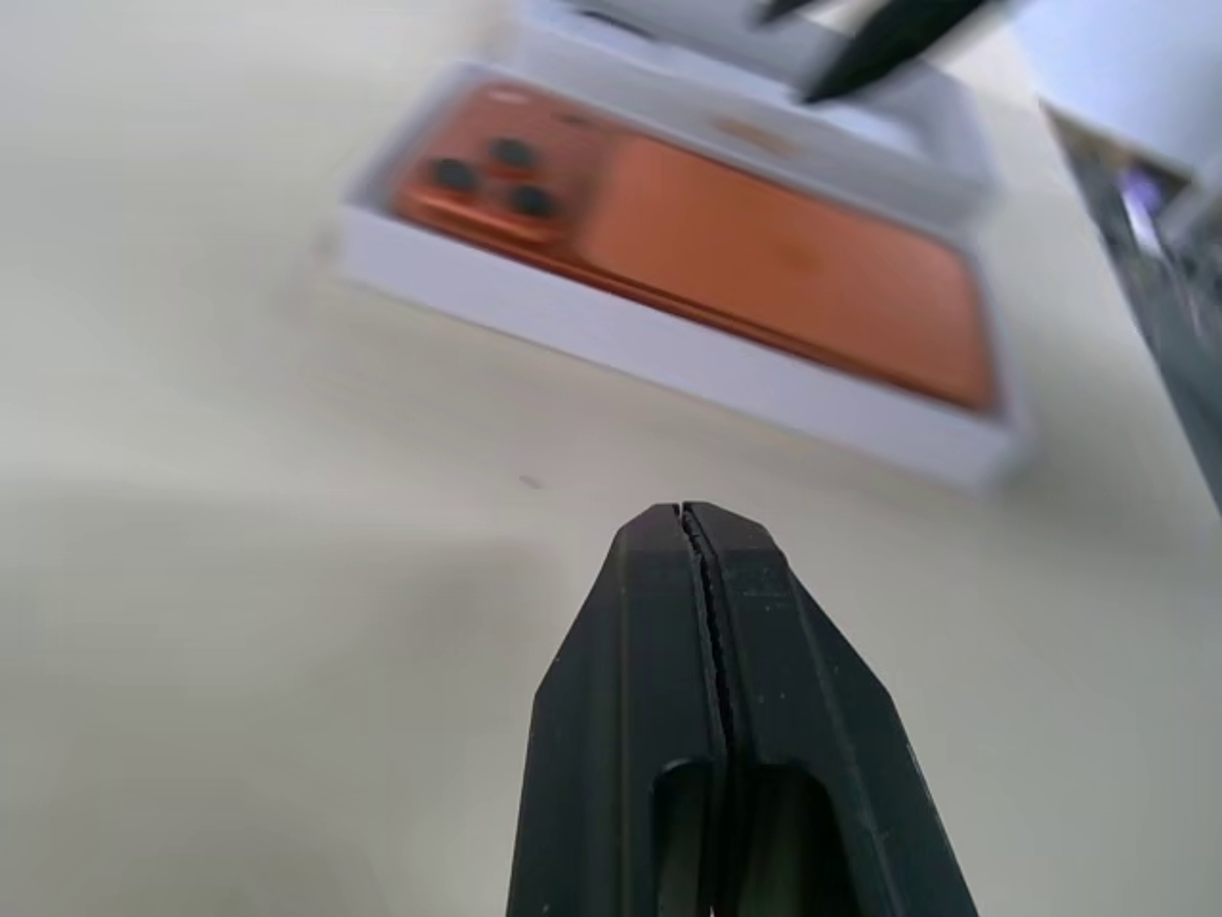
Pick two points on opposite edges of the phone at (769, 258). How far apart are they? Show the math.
True size ≈ 15.4 cm
Edge pixels: (429, 139), (986, 334)
Apparent size = √((986 − 429)² + (334 − 139)²) = 590 px
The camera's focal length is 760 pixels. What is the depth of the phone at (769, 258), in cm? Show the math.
Distance from the camera = focal length × true size ÷ apparent size = 760 × 15.4 ÷ 590 = 19.8 cm
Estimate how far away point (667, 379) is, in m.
0.183
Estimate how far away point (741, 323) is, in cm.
17.4
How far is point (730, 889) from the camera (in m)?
0.064
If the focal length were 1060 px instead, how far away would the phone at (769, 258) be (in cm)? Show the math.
Distance from the camera = focal length × true size ÷ apparent size = 1060 × 15.4 ÷ 590 = 27.7 cm
